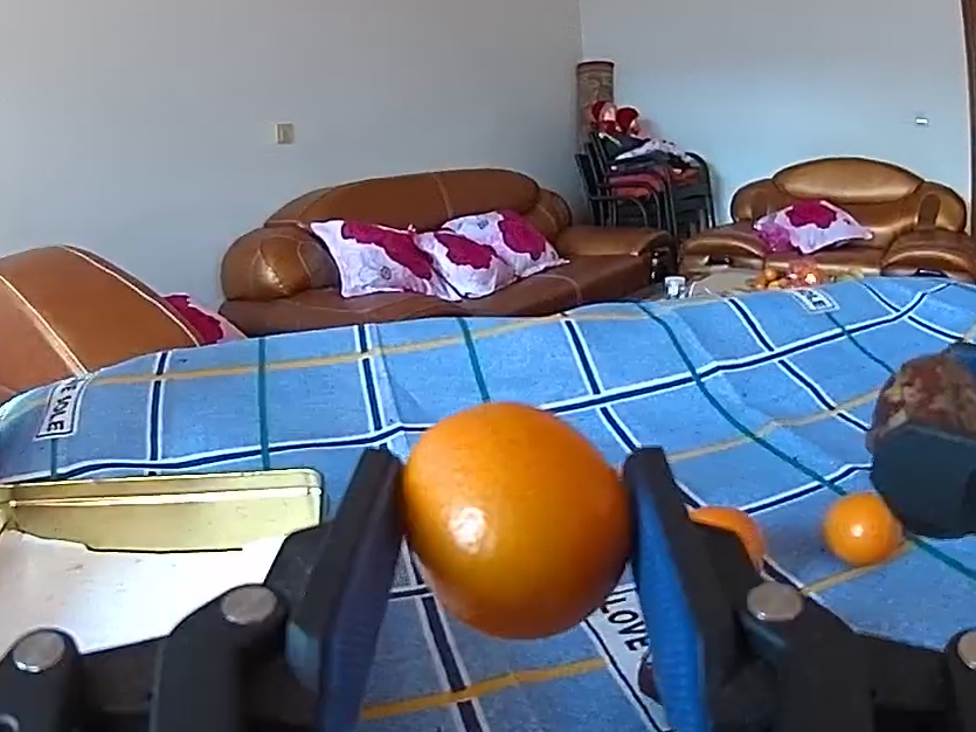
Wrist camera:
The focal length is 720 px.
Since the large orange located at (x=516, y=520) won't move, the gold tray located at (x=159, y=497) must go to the right in the image to meet it.
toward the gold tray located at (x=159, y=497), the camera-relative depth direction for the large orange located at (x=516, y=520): farther
